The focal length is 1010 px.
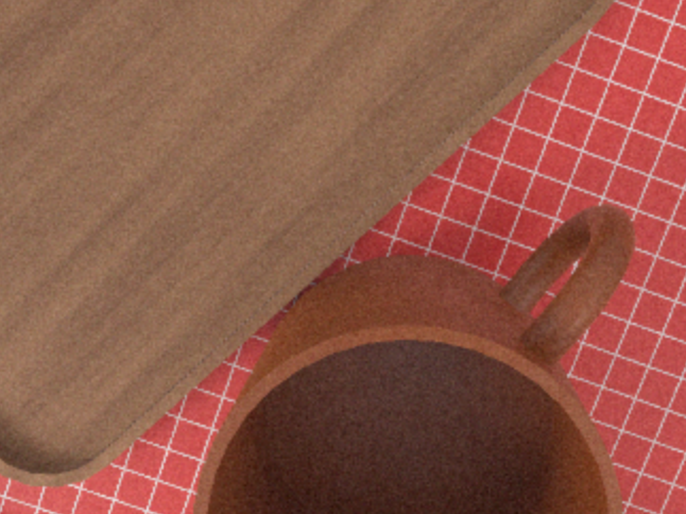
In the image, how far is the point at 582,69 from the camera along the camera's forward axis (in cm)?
27.8

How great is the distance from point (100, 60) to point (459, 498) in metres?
0.162

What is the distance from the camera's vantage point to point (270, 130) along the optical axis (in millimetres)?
284

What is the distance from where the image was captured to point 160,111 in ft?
0.934

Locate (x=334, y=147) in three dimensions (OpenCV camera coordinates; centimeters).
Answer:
(-0.2, -3.1, 28.3)

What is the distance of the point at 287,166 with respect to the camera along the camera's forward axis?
0.935ft

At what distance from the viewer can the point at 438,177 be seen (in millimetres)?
286

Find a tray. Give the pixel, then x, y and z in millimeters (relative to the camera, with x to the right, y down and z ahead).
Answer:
(149, 62), at (-53, -54, 283)

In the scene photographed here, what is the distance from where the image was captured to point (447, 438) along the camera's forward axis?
29.4 centimetres

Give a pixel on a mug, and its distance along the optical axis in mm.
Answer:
[406, 459], 296 mm

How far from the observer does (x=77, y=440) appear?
0.993 ft

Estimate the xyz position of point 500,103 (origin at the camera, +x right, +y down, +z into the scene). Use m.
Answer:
(0.043, -0.042, 0.270)

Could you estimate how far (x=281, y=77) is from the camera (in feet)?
0.922
